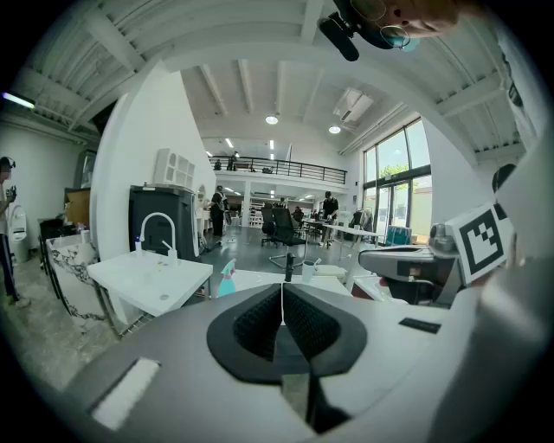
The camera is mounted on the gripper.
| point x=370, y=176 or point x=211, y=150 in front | Point x=370, y=176. |
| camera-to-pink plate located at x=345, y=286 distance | No pink plate visible. |
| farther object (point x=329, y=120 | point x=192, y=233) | Point x=329, y=120. |
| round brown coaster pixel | Not in frame. |
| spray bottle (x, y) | x=227, y=279 |
